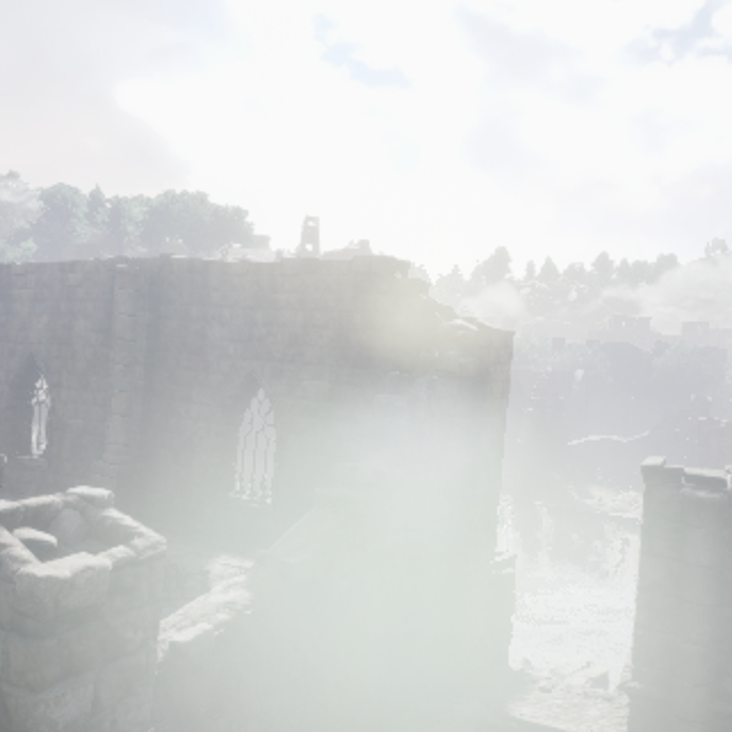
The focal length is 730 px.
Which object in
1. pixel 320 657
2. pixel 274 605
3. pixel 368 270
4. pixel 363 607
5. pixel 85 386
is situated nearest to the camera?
pixel 274 605

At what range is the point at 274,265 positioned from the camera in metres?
18.0

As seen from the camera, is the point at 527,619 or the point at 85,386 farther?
the point at 527,619

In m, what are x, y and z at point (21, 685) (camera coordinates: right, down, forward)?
(-2.95, 2.78, 6.56)

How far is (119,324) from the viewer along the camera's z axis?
1985 centimetres

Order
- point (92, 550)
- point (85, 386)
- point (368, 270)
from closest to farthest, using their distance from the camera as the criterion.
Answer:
1. point (92, 550)
2. point (368, 270)
3. point (85, 386)

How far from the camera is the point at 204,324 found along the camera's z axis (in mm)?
19160

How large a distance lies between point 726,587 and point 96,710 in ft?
31.2

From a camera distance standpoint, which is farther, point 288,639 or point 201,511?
point 201,511

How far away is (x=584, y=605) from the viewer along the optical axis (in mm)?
32191

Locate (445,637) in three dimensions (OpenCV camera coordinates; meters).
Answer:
(1.67, 5.56, 14.70)

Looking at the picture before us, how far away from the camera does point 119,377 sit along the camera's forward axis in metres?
19.9

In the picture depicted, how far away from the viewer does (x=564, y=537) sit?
39.9 metres

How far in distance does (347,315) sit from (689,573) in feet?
29.6

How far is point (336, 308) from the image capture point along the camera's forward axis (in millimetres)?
16989

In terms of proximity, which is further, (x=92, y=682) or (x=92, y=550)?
(x=92, y=550)

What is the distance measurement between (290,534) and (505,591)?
8.28 m

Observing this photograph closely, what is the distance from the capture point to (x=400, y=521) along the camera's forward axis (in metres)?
12.8

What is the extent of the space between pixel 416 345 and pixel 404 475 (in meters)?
3.95

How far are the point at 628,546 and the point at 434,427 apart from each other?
95.5ft

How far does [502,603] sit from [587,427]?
158 feet

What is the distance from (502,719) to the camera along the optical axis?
13151 millimetres

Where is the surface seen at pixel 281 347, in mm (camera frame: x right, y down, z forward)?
(-1960, -398, 17769)
